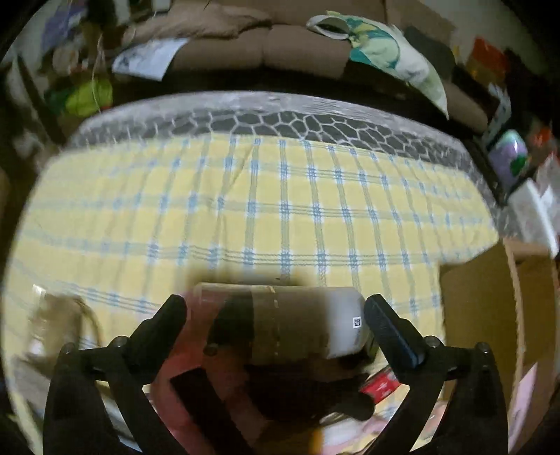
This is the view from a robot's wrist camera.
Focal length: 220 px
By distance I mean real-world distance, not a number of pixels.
The distance from the point at (451,302) to the point at (150,67) is 94.6 cm.
Of the two, the point at (155,243) and the point at (375,203), the farther is the point at (375,203).
The real-world distance between the point at (290,209) and the point at (375,203) is approximately 9.1 cm.
Between the point at (150,67) and the point at (290,209), the lens is nearest to the point at (290,209).
The camera sees the point at (451,302) at a depth of 14.5 cm.
